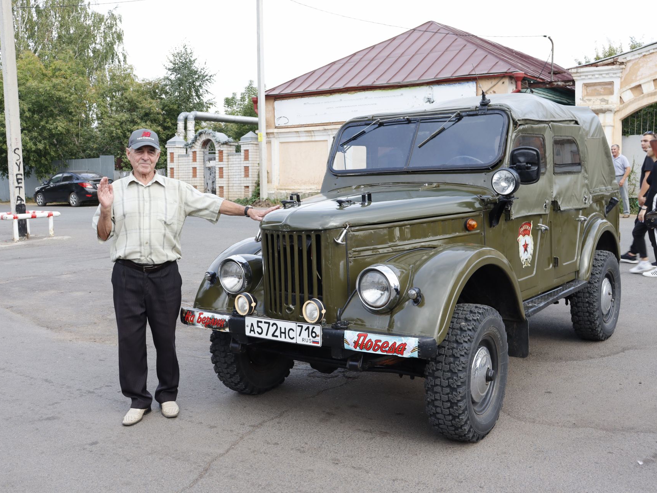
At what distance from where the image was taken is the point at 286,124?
24149 mm

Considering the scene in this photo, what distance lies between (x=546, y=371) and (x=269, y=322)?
2.47 m

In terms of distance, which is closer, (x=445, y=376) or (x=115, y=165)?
(x=445, y=376)

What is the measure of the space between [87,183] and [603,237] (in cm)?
2318

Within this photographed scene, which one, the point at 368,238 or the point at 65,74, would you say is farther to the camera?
the point at 65,74

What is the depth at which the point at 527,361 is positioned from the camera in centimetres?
559

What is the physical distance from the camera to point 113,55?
41.5 meters

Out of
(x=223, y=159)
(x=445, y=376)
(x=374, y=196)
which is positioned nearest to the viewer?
(x=445, y=376)

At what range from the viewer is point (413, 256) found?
3.97 meters

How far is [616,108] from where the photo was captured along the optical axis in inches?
705

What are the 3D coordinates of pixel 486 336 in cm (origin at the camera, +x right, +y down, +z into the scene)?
(93, 53, 403)

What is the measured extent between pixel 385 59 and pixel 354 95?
235cm

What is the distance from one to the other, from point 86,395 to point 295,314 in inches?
72.9

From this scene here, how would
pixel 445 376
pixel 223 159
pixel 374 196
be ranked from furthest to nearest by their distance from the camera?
pixel 223 159
pixel 374 196
pixel 445 376

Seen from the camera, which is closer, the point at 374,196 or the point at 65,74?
the point at 374,196

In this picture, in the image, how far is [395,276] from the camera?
367 cm

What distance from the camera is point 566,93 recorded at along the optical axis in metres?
21.6

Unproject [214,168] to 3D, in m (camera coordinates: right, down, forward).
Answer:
(-4.47, -3.05, 26.60)

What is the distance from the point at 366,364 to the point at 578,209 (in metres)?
2.96

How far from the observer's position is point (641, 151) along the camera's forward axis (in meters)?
18.9

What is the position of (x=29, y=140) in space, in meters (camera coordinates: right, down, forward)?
(-13.10, -4.65, 29.60)

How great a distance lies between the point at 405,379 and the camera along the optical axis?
17.0ft

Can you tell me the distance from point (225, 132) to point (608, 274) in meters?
38.8
